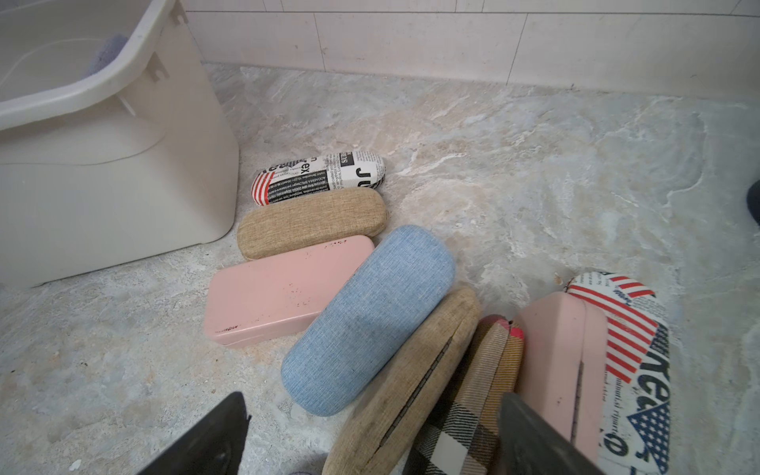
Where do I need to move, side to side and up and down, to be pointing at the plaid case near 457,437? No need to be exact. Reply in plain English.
Needs 5 centimeters to the right and 7 centimeters down to point at the plaid case near 457,437.
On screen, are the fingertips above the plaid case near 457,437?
Yes.
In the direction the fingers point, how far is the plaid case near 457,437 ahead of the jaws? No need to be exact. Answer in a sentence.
I'd say 3 centimeters.
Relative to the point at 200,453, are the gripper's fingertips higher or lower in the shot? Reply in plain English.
The gripper's fingertips are higher in the shot.
